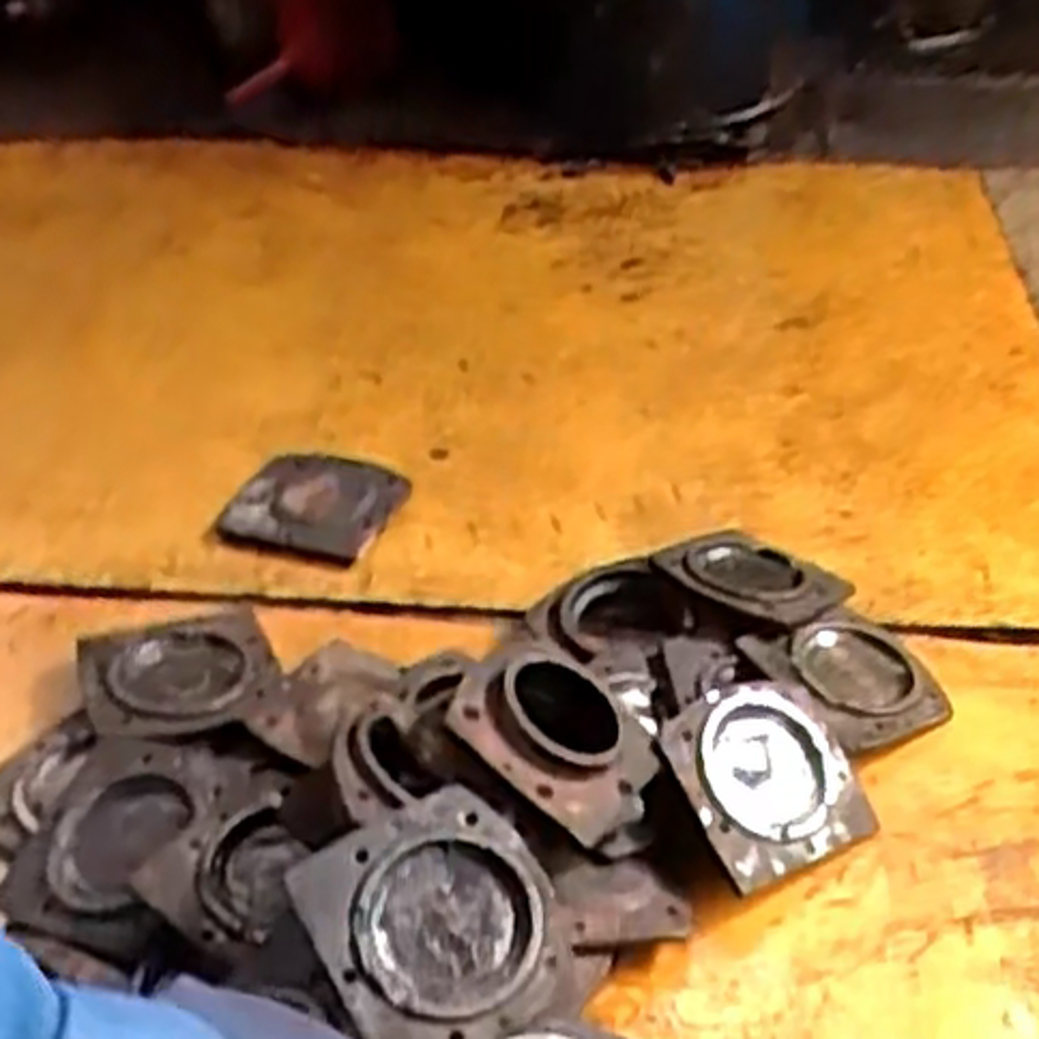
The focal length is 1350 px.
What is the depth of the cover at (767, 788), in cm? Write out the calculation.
Edges: (716, 689), (810, 865)
Real size ~ 17.6 cm
Size in pixels = sqrt((810 - 716)**2 + (865 - 689)**2) = 200 px
Distance from the camera = focal length * real size / size in pixels = 1350 * 17.6 / 200 = 118.8 cm
